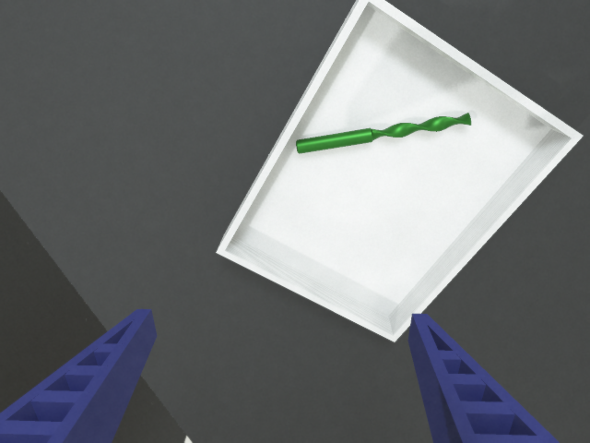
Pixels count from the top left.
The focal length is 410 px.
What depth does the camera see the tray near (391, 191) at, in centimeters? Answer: Roughly 22.2 centimeters
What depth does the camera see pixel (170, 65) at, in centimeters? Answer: Roughly 20.2 centimeters
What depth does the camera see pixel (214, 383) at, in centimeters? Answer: Roughly 29.7 centimeters
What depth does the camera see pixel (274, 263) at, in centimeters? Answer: Roughly 23.8 centimeters
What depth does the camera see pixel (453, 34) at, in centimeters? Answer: Roughly 19.0 centimeters
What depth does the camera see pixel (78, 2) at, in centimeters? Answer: Roughly 19.1 centimeters
